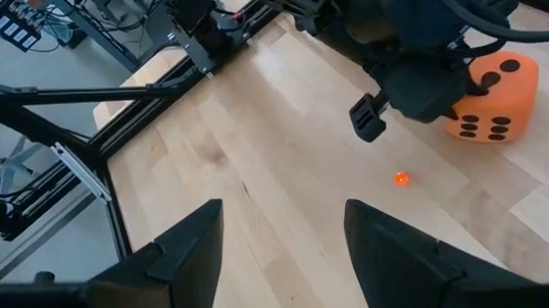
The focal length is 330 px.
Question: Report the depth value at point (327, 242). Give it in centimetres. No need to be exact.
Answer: 44

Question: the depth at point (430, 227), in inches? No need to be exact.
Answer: 16

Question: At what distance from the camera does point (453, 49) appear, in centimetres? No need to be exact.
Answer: 29

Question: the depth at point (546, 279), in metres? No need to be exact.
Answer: 0.34

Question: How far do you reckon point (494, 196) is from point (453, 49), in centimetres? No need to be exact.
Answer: 20

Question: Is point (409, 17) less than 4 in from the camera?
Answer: No.

